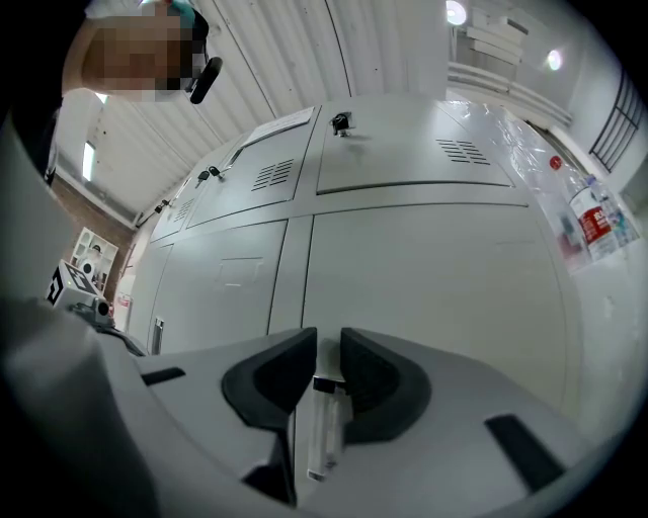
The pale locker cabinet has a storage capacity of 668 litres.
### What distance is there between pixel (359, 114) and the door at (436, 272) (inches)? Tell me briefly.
13.5 inches or so.

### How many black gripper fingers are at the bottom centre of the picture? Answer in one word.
Two

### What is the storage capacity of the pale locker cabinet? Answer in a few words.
668 litres

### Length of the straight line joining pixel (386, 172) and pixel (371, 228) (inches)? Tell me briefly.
Close to 3.2 inches.

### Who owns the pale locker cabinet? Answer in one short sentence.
I can't tell from the photo who owns it.

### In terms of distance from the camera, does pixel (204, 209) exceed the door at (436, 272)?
yes

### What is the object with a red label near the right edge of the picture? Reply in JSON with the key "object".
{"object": "bottle"}

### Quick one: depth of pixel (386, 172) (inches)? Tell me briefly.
Around 6.3 inches.

